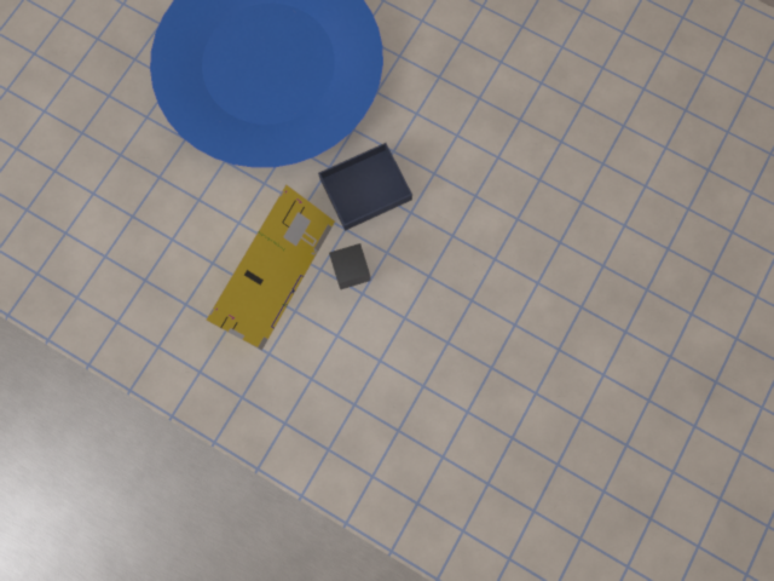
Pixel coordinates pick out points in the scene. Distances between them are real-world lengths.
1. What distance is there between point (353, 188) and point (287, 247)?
around 101 millimetres
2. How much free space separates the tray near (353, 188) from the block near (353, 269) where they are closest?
around 27 millimetres
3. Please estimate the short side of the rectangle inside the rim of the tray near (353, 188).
around 63 millimetres
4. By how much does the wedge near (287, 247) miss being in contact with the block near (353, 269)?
around 17 millimetres
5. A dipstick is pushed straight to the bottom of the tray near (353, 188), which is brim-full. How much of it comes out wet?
around 17 millimetres
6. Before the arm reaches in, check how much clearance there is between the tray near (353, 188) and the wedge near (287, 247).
around 4 millimetres
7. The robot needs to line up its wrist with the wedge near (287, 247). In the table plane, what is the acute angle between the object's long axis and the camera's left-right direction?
around 62 deg
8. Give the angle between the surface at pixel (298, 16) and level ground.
around 1 deg
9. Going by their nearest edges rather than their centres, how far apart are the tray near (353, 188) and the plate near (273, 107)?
around 20 millimetres
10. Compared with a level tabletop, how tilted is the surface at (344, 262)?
around 0 deg
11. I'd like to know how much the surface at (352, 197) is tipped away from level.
around 0 deg
